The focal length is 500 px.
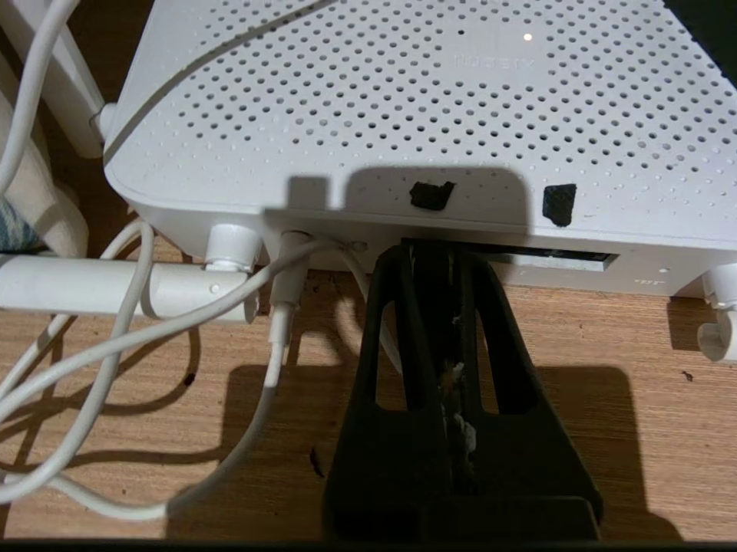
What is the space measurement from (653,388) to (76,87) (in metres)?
0.183

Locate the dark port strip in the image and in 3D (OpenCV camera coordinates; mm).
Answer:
[549,259], at (50, -5, 136)

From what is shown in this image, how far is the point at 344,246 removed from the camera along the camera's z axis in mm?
137

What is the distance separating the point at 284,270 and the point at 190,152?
0.041m

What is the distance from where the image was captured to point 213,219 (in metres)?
0.132

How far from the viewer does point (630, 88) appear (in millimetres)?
133

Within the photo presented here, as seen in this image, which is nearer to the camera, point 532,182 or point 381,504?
point 381,504

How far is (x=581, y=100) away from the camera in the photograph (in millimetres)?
133

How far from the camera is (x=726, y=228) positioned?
0.385 feet

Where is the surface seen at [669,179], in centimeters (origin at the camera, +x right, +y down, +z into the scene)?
(7.6, -2.5, 12.3)

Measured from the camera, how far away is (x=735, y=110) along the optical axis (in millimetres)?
128

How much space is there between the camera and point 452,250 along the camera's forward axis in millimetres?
127

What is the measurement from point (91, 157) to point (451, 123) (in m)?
0.115

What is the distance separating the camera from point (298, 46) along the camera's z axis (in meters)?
0.145

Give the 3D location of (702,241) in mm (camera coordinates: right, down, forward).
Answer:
(81, -9, 117)

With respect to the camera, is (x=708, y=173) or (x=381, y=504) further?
(x=708, y=173)

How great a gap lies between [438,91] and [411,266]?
5.2 cm

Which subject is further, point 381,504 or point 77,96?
point 77,96
